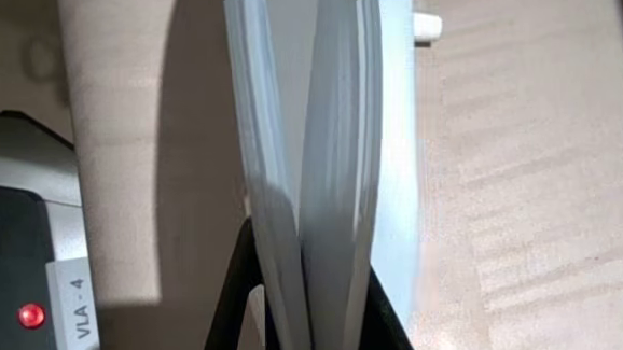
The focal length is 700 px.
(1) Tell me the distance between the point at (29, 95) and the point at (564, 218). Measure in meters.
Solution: about 0.917 m
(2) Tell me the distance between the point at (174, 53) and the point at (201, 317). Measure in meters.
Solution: about 0.093 m
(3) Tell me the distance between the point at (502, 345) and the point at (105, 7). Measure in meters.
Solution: about 0.184 m
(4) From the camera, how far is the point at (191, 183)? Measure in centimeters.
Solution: about 23.7 cm
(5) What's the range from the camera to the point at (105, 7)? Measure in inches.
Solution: about 9.8 in
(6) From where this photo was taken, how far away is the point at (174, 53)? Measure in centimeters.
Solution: about 24.7 cm
